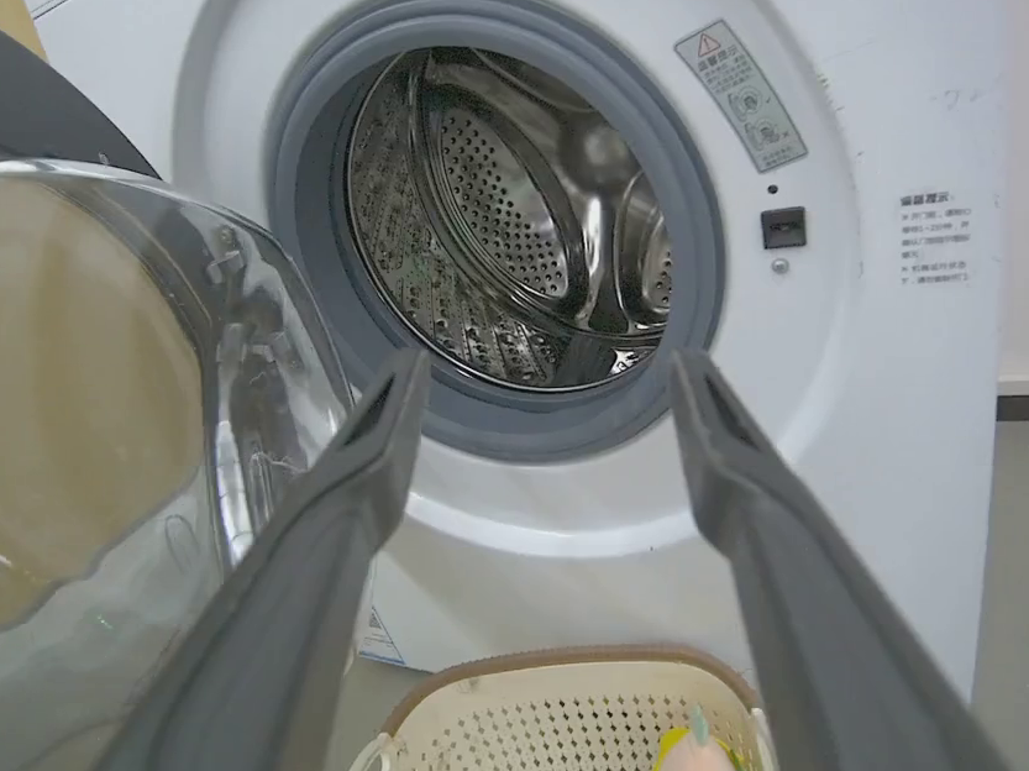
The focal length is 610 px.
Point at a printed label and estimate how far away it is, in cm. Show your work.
Pixel: (713, 51)
Opposite edges: (699, 31), (787, 160)
Apparent size = sqrt((787 - 699)^2 + (160 - 31)^2) = 156 px
Actual size: about 8.0 cm
Depth = focal length * actual size / apparent size = 610 * 8.0 / 156 = 31.3 cm
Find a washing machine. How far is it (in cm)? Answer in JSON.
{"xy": [624, 197], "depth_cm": 72.0}
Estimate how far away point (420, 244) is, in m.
0.751
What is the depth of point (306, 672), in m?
0.062
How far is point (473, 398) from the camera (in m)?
0.525
